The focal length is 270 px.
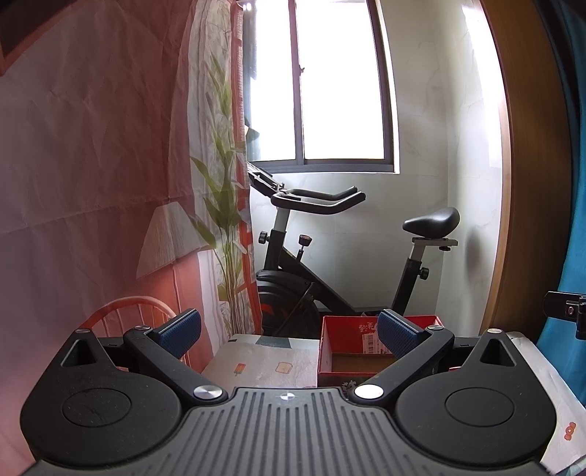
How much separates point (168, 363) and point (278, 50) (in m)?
1.769

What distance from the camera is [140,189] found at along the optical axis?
0.427 m

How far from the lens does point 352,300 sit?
1.445 metres

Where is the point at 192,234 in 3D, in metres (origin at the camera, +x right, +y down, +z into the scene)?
(-0.225, -0.030, 0.615)

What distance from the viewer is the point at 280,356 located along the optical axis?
72.7 centimetres

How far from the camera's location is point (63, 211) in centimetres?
26.5

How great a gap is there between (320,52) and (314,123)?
1.522 ft

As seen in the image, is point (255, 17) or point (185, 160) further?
point (255, 17)

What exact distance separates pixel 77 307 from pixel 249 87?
1568 millimetres

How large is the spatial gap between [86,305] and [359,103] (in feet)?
4.979

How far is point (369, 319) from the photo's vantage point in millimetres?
666

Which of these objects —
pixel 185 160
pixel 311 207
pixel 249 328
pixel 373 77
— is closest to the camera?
pixel 185 160

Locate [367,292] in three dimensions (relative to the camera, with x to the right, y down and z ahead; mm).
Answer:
(422, 242, 1418)

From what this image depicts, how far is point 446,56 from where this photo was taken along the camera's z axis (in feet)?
3.061

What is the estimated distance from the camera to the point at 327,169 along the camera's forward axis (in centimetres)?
141.5

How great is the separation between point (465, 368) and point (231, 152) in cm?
84.7

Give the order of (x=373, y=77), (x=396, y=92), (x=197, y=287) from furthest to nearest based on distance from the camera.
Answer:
(x=373, y=77), (x=396, y=92), (x=197, y=287)

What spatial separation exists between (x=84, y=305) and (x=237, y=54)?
36.60 inches

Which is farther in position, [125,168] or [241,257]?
[241,257]

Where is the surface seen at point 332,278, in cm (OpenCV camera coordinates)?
(23.1, 16.2, 144.0)

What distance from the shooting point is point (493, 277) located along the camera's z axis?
74.3 centimetres

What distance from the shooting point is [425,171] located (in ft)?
3.985
